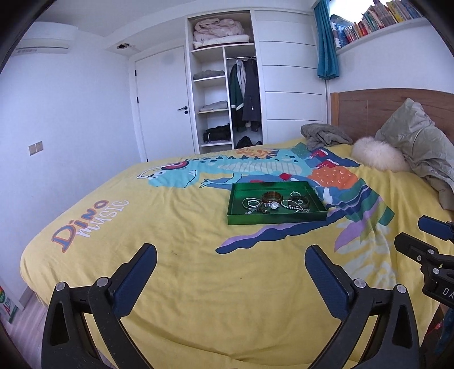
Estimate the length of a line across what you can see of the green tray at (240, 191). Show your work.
Real span ≈ 31.7 cm
Edges: (228, 204), (321, 201)
Apparent span = √((321 − 228)² + (204 − 201)²) = 93 px
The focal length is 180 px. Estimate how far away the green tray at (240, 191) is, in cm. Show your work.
Distance = focal length × real span ÷ apparent span = 180 × 31.7 ÷ 93 = 61.4 cm
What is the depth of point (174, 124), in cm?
228.6
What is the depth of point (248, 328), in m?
0.233
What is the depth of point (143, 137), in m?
2.396
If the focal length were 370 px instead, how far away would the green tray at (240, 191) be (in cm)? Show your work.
Distance = focal length × real span ÷ apparent span = 370 × 31.7 ÷ 93 = 126.1 cm
